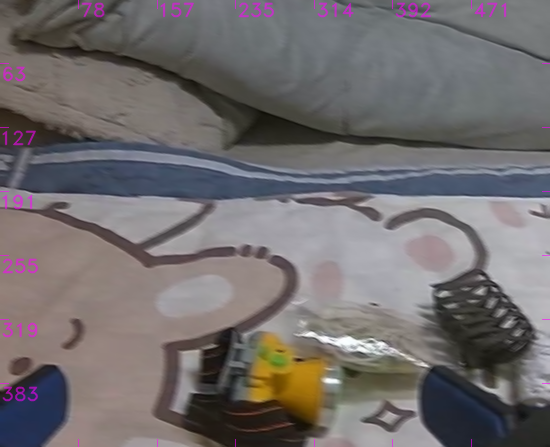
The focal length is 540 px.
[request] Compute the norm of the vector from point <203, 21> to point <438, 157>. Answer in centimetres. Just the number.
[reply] 33.8
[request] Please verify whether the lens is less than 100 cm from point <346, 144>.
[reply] yep
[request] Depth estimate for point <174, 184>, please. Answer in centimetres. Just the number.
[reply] 55.3
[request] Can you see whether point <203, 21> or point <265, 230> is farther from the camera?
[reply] point <203, 21>
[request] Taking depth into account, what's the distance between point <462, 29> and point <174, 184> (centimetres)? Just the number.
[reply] 46.9
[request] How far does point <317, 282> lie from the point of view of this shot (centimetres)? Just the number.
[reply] 46.0
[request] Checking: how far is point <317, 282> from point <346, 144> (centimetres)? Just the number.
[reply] 28.4
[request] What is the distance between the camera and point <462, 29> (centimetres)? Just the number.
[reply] 70.1
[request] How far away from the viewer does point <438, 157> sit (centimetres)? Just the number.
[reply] 66.8
